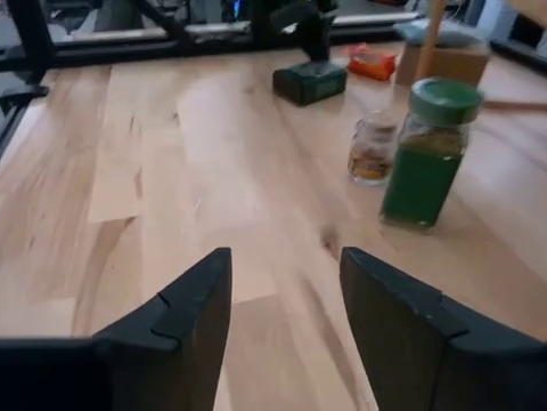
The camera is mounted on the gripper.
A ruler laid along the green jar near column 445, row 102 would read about 10.9 centimetres.
